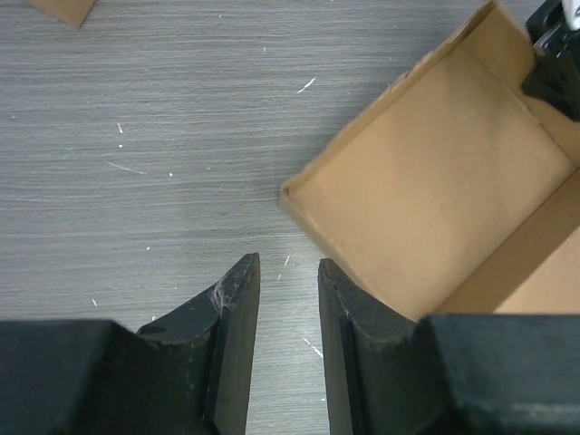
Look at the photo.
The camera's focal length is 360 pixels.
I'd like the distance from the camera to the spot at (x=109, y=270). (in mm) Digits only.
329

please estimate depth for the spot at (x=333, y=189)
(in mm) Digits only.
338

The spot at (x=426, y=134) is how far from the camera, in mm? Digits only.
350

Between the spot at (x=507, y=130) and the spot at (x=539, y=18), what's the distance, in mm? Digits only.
139

